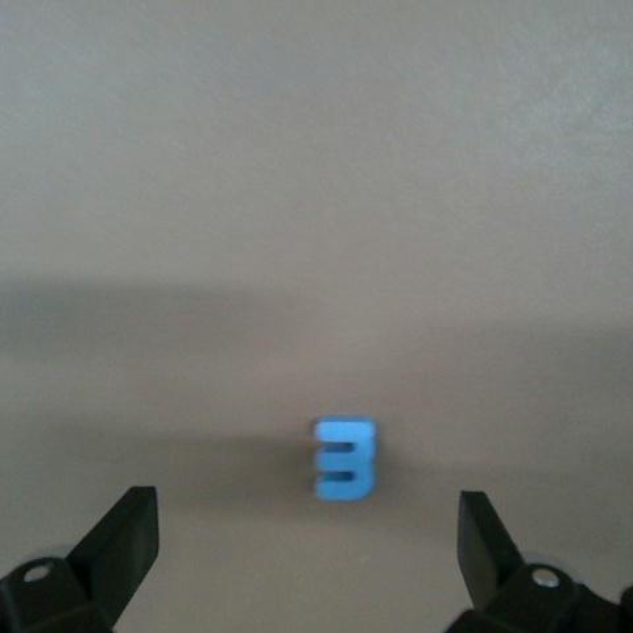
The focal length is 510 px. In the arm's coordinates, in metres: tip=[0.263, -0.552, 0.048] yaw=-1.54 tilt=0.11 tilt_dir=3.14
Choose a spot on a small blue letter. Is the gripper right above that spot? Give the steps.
Small blue letter: pixel (344, 460)
Spot straight below the gripper: (317, 446)
Error right in the picture: about 0.012 m
Error up in the picture: about -0.006 m
Picture right, in the arm's axes = (cos(yaw), sin(yaw)) = (cos(-1.54), sin(-1.54)) = (0.031, -1.000)
Picture up, in the arm's axes = (-sin(yaw), cos(yaw)) = (1.000, 0.031)
Move = error right * picture right + error up * picture up = 0.012 * (0.031, -1.000) + (-0.006) * (1.000, 0.031) = (-0.006, -0.012) m
New position = tip + move = (0.263, -0.552) + (-0.006, -0.012) = (0.257, -0.564) m
Length of the move = sqrt((-0.006)^2 + (-0.012)^2) = 0.013 m
Lined up (within 0.02 m)? 0.013 < 0.02, so yes
